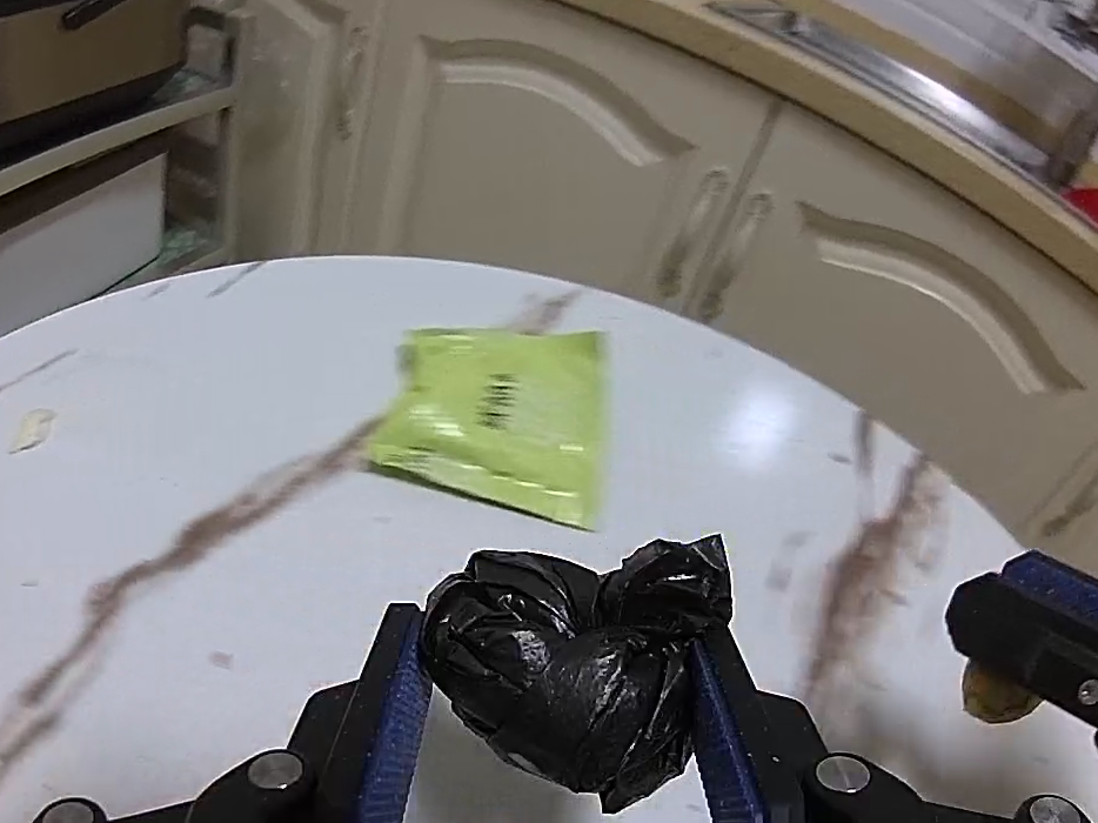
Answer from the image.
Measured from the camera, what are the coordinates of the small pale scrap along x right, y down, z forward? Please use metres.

(-0.178, -0.010, 0.213)

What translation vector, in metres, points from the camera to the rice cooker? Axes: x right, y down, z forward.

(-0.445, -0.379, 0.447)

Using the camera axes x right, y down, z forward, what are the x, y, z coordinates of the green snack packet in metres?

(-0.019, -0.012, 0.259)

